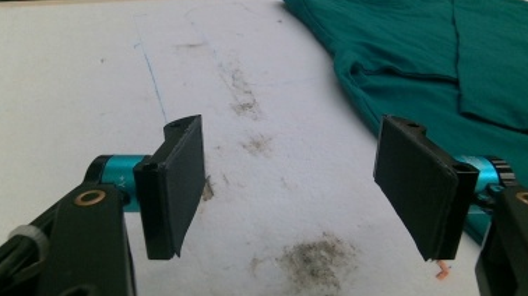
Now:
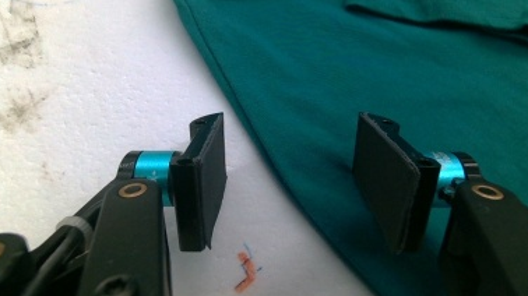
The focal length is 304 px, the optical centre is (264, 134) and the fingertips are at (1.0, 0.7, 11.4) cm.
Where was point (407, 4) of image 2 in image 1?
[506, 117]
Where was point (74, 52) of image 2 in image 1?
[282, 115]
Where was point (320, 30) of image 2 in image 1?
[447, 125]
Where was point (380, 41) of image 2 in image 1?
[493, 138]
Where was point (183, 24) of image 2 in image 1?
[354, 108]
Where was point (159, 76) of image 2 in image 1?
[343, 136]
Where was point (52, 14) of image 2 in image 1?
[261, 91]
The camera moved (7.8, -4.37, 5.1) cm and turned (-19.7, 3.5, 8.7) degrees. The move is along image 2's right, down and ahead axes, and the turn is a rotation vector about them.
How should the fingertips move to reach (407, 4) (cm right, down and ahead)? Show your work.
In image 1: (506, 117)
Lens distortion: small
With the camera's turn undone = (506, 117) rotated by (19.7, -3.5, -8.7) degrees = (486, -29)
Shift in x = 486 - 407 = 79 px
Pixels from centre = 486 - 264 = 222 px
Depth = (focal length * move right - pixels from centre * move ahead) / shift = (304 * 7.8 - 222 * 5.1) / 79 = (2371.2 - 1132.2) / 79 = 1239 / 79 = 15.7 cm
Right of the camera = (x - centre x) * depth / focal length = (407 - 264) * 15.7 / 304 = 7.4 cm
Down from the camera = (y - centre y) * depth / focal length = (4 - 134) * 15.7 / 304 = -6.7 cm
From the fingertips = (right, down, depth) - fingertips = (7.4, -6.7, 15.7) - (1.0, 0.7, 11.4) = (6.4, -7.4, 4.3) cm
If I closed now, would that point be between the fingertips? no
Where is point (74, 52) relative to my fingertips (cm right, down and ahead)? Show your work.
In image 1: (282, 115)
Lens distortion: small
With the camera's turn undone = (282, 115) rotated by (19.7, -3.5, -8.7) degrees = (252, 2)
Shift in x = 252 - 74 = 178 px
Pixels from centre = 252 - 264 = -12 px
Depth = (focal length * move right - pixels from centre * move ahead) / shift = (304 * 7.8 - (-12) * 5.1) / 178 = (2371.2 - (-61.2)) / 178 = 2432.4 / 178 = 13.7 cm
Right of the camera = (x - centre x) * depth / focal length = (74 - 264) * 13.7 / 304 = -8.6 cm
Down from the camera = (y - centre y) * depth / focal length = (52 - 134) * 13.7 / 304 = -3.7 cm
From the fingertips = (right, down, depth) - fingertips = (-8.6, -3.7, 13.7) - (1.0, 0.7, 11.4) = (-9.6, -4.4, 2.3) cm
If I closed now, would that point be between the fingertips? no
